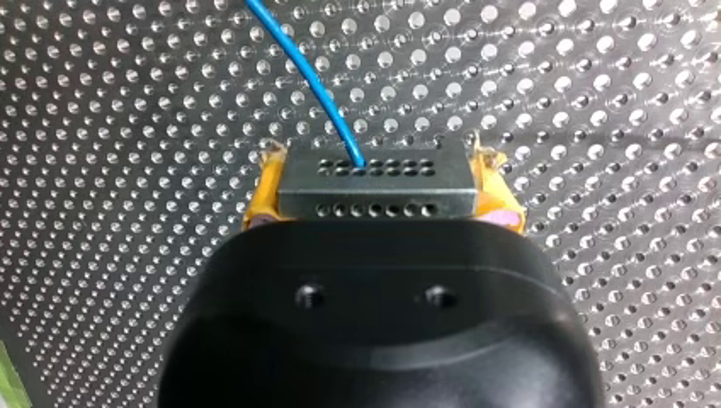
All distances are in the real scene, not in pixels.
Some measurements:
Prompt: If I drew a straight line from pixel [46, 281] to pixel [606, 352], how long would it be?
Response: 48.6 cm

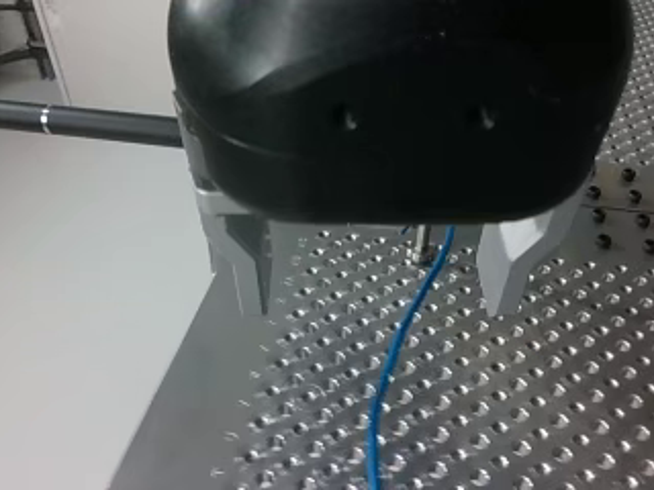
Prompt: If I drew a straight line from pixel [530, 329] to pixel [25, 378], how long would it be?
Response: 114.0 cm

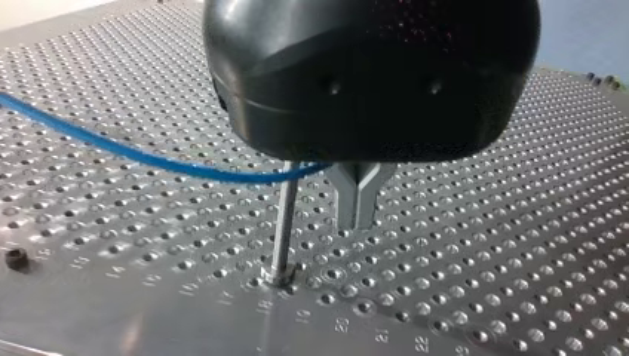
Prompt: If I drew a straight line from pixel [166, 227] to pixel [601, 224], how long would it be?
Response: 31.7 cm

